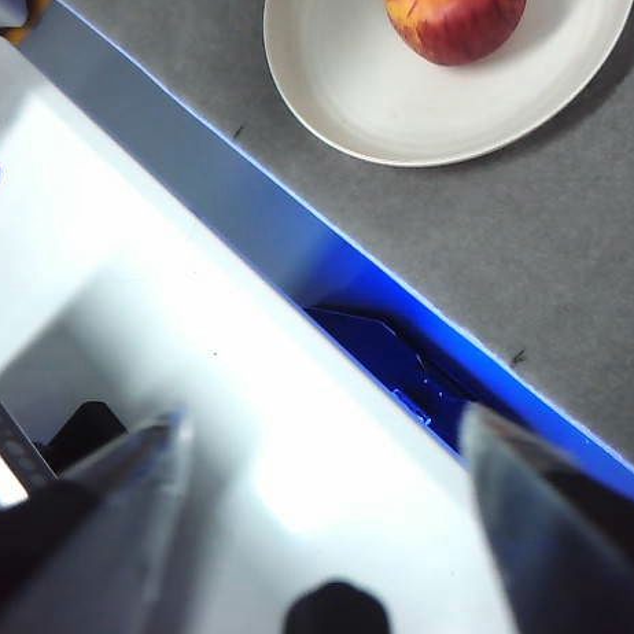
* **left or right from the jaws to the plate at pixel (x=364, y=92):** right
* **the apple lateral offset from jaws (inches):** right: 2.5
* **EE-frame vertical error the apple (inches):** up: 3.6
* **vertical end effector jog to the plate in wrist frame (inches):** up: 2.2
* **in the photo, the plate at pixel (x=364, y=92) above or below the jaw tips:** above
